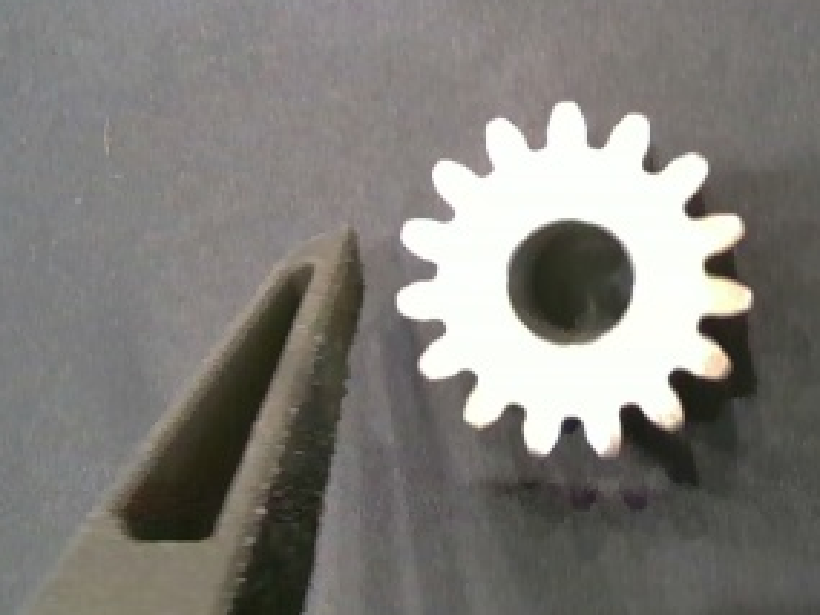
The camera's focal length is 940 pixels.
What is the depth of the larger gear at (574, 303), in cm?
10.8
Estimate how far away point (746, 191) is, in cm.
13.2
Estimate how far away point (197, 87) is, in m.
0.142
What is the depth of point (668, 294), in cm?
10.8
